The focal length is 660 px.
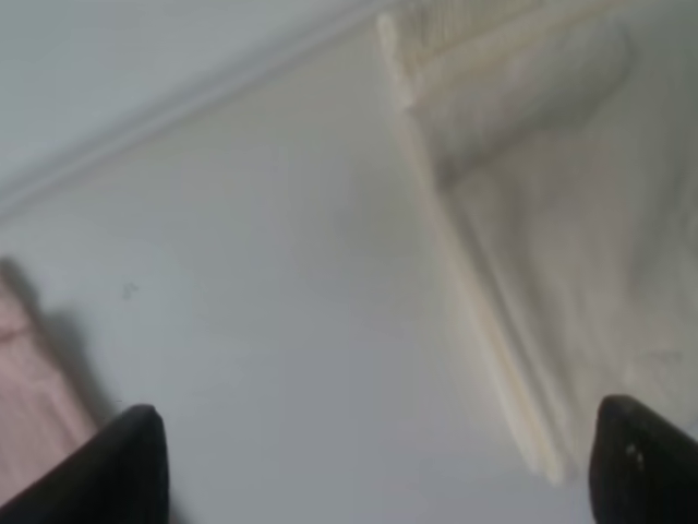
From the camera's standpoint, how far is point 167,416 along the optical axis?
179 mm

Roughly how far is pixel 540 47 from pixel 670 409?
11.0 centimetres

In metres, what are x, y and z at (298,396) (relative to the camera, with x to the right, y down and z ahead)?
(-0.014, 0.038, 0.181)

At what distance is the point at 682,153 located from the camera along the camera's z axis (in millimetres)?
177

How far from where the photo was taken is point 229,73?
0.163 metres

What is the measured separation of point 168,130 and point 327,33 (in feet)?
0.150

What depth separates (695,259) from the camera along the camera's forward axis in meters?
0.184

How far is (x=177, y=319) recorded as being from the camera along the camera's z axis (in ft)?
0.569

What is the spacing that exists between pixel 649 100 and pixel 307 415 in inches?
4.83

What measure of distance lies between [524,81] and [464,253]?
46 mm

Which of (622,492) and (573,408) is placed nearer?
(622,492)

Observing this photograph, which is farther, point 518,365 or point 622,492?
point 518,365

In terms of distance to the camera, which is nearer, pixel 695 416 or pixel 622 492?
pixel 622 492

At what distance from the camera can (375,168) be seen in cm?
17.0

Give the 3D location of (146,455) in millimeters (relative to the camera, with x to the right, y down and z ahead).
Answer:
(-29, 28, 96)

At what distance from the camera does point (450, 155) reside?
0.563 feet

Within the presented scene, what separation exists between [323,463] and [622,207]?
107 mm

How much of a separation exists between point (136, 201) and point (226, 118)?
0.100ft

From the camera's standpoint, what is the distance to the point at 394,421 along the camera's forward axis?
185mm

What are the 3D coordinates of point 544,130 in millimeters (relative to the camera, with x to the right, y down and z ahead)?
(51, -33, 173)

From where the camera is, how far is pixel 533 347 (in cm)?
18.5
